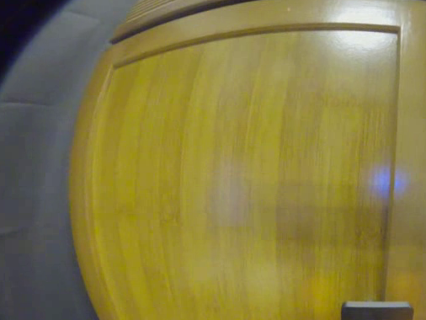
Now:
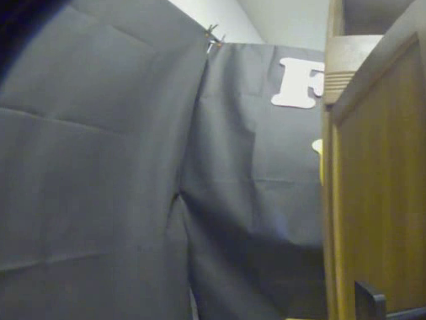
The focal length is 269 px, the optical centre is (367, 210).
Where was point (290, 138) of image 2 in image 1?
hidden
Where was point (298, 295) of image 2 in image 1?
hidden
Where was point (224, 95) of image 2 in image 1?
hidden
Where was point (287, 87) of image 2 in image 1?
hidden
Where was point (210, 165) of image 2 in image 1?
hidden
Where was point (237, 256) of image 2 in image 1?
hidden
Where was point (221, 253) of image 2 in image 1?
hidden
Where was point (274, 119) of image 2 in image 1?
hidden
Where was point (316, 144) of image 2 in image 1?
hidden
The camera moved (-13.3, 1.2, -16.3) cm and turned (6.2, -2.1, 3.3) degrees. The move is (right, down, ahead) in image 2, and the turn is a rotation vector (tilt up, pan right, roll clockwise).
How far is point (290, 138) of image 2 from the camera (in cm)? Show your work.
Same point in image 1: hidden, so can't triangulate
Depth by eye ≈ 88.1 cm
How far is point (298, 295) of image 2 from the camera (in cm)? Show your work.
Same point in image 1: hidden, so can't triangulate
Depth by eye ≈ 85.2 cm
